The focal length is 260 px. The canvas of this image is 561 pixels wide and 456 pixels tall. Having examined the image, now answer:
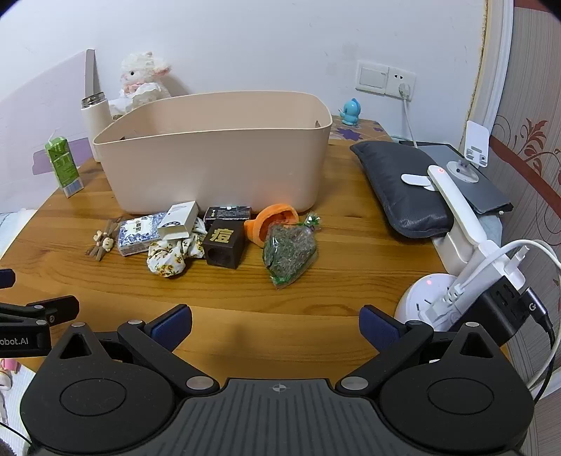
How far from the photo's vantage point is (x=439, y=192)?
0.29 meters

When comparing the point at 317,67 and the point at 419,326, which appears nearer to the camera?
the point at 419,326

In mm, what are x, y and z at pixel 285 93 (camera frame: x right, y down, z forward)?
(12, -248, 373)

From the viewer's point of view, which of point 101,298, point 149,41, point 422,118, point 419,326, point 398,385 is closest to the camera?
point 398,385

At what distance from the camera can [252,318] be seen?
226 millimetres

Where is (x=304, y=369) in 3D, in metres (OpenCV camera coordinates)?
(0.021, 0.098, 0.193)

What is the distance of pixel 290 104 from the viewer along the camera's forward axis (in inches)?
15.09

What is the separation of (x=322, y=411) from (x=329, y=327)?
0.593 ft

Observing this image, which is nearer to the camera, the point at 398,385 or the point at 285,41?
the point at 398,385

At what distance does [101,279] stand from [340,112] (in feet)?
2.08

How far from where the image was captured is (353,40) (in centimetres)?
50.4

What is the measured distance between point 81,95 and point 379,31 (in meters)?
0.87

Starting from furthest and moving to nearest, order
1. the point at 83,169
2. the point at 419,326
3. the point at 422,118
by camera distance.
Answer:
the point at 422,118 → the point at 83,169 → the point at 419,326

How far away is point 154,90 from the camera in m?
0.51

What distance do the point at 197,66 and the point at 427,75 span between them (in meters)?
0.65

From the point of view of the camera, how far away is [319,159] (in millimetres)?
269

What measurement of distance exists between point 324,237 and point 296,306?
0.325 ft

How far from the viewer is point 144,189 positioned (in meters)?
0.28

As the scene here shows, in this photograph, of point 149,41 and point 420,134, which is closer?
point 149,41

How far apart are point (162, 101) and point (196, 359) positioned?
40.6cm

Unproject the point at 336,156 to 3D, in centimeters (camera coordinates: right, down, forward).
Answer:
(10.9, -16.9, 46.1)

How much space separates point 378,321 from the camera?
108mm

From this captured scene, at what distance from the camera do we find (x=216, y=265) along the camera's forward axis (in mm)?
264
